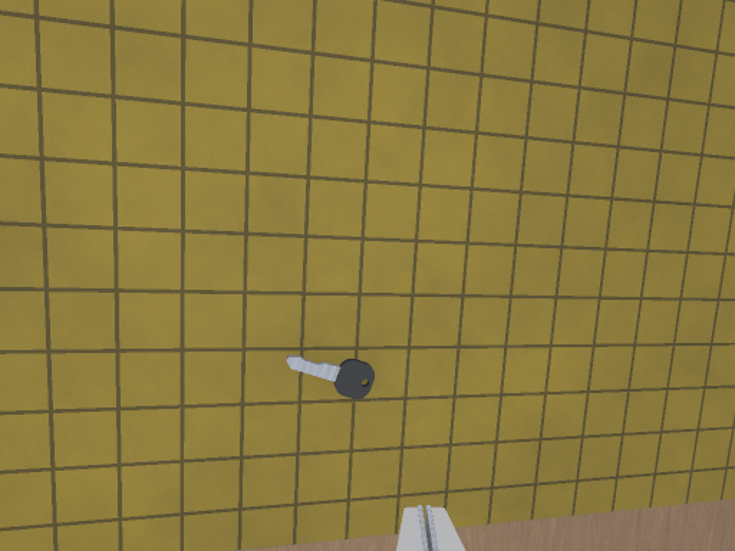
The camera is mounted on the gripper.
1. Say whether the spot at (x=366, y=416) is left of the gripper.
Yes.
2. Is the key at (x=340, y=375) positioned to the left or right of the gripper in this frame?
Left.
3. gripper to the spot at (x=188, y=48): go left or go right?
Left.
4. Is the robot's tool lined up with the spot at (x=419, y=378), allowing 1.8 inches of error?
Yes.
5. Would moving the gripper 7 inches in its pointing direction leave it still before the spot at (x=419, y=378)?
No.
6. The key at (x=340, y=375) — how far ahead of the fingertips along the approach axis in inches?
4.1 inches.
